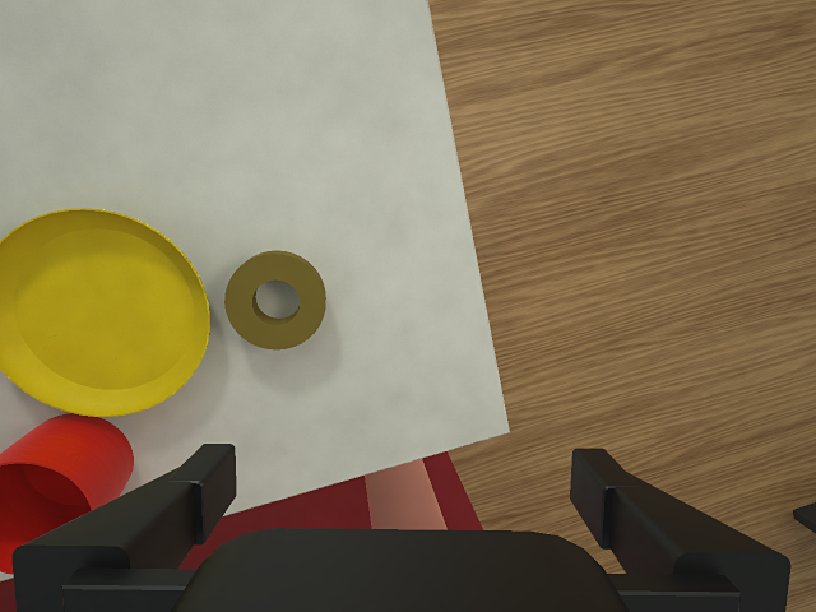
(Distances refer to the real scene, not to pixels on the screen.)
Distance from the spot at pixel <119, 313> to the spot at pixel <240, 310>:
0.085 metres
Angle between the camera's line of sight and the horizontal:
74 deg
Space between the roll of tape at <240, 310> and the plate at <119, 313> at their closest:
0.011 metres
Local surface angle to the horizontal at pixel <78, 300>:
0 deg
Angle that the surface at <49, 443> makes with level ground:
89 deg
